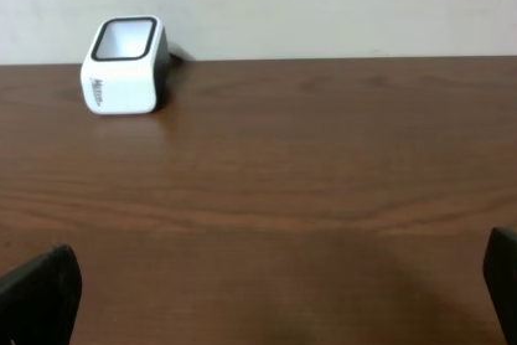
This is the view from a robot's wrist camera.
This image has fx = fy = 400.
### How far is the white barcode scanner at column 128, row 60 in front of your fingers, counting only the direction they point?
389 millimetres or so.

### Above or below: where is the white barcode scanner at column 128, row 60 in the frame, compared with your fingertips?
In the frame, the white barcode scanner at column 128, row 60 is above the fingertips.

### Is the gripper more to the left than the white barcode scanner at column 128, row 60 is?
No.

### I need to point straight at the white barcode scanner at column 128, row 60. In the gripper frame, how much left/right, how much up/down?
You'd move 171 millimetres left and 54 millimetres down.

